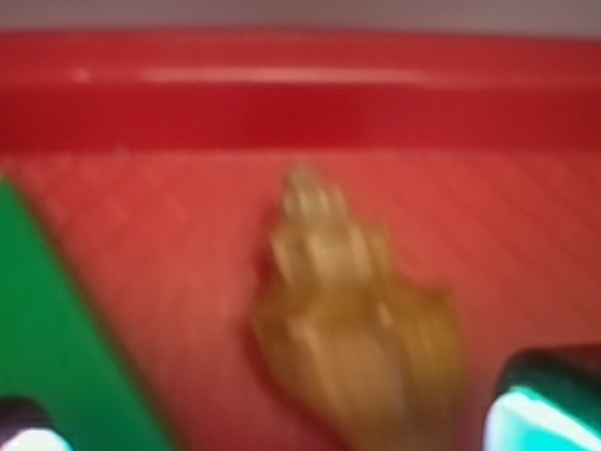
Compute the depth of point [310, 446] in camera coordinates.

Depth: 9.8 cm.

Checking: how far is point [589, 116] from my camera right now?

Close to 11.4 cm.

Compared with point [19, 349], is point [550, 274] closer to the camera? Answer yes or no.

no

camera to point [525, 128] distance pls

The depth is 11.4 cm.

